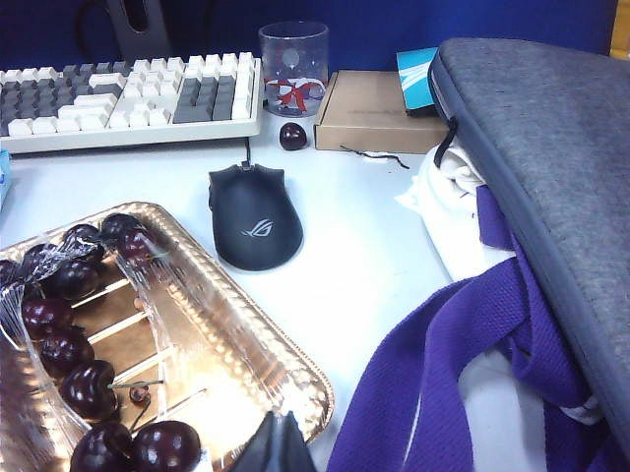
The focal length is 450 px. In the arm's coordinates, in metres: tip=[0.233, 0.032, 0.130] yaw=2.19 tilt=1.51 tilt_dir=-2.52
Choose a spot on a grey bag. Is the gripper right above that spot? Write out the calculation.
Grey bag: at (551, 197)
Spot straight below the gripper: below the picture
Error right in the picture: about 0.120 m
Error up in the picture: about 0.139 m
Picture right, in the arm's axes = (cos(yaw), sin(yaw)) = (cos(2.19), sin(2.19)) = (-0.580, 0.814)
Picture up, in the arm's axes = (-sin(yaw), cos(yaw)) = (-0.814, -0.580)
Move = error right * picture right + error up * picture up = 0.120 * (-0.580, 0.814) + 0.139 * (-0.814, -0.580) = (-0.183, 0.017) m
Goal = tip + move = (0.233, 0.032) + (-0.183, 0.017) = (0.050, 0.049) m
Length of the move = sqrt((-0.183)^2 + 0.017^2) = 0.184 m
Lined up (within 0.02 m)? 0.184 >= 0.02, so no
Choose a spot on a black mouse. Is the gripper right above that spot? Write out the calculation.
Black mouse: at (254, 214)
Spot straight below the gripper: below the picture
Error right in the picture: about -0.045 m
Error up in the picture: about 0.210 m
Picture right, in the arm's axes = (cos(yaw), sin(yaw)) = (cos(2.19), sin(2.19)) = (-0.580, 0.814)
Picture up, in the arm's axes = (-sin(yaw), cos(yaw)) = (-0.814, -0.580)
Move = error right * picture right + error up * picture up = -0.045 * (-0.580, 0.814) + 0.210 * (-0.814, -0.580) = (-0.145, -0.158) m
Goal = tip + move = (0.233, 0.032) + (-0.145, -0.158) = (0.088, -0.126) m
Length of the move = sqrt((-0.145)^2 + (-0.158)^2) = 0.214 m
Lined up (within 0.02 m)? 0.214 >= 0.02, so no
